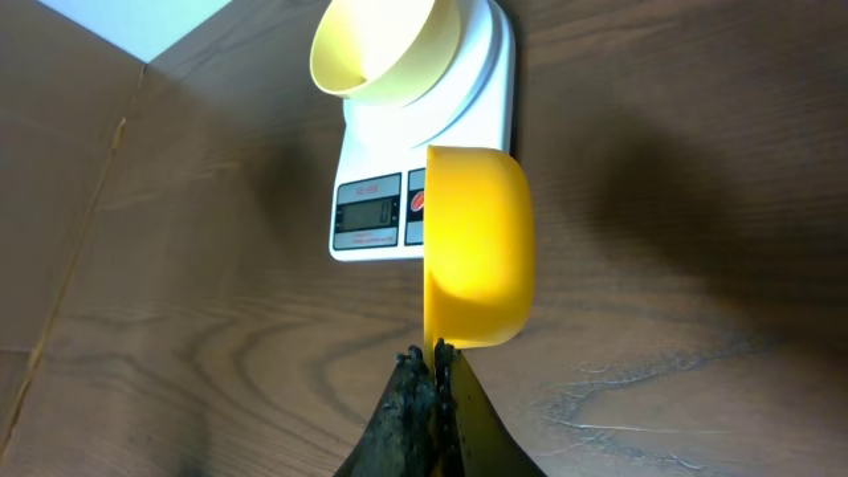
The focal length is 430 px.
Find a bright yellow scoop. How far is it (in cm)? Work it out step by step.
Pixel: (478, 220)
Endpoints: (479, 149), (479, 346)
Size in pixels = 346 - 149 = 197 px
Actual size ≈ 5.5 cm
Depth = focal length · actual size / size in pixels = 430 · 5.5 / 197 = 12.0 cm
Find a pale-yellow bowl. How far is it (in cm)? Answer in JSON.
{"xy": [387, 40], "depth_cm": 33.7}
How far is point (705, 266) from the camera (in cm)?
20.6
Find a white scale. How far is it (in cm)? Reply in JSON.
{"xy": [460, 114], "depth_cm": 29.7}
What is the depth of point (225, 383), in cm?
39.9
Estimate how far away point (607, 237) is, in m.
0.24
